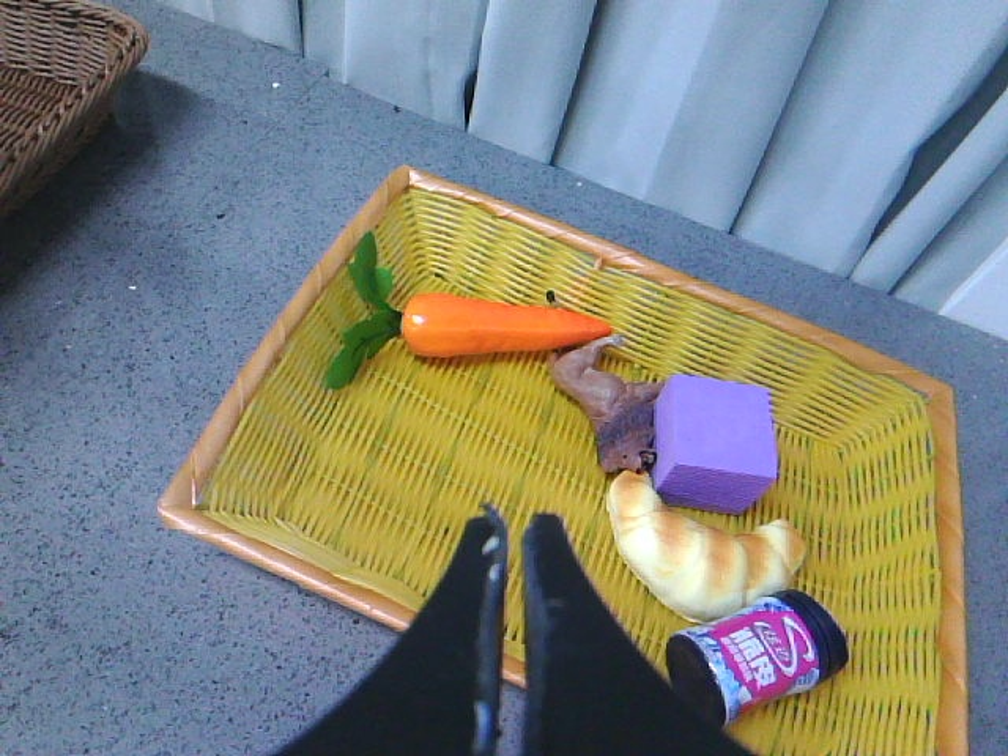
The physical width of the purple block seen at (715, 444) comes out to 2.6 in.
